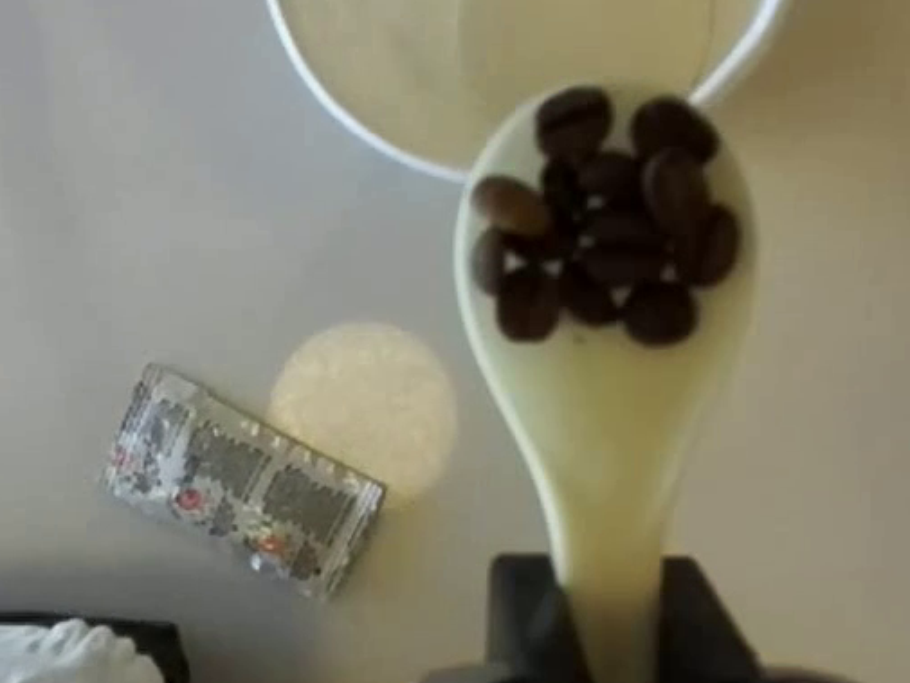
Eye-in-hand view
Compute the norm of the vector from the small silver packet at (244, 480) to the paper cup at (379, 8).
0.132 m.
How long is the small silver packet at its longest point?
0.075 m.
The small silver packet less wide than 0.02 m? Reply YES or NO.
NO.
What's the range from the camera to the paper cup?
0.267 m.
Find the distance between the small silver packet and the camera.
0.355 m.
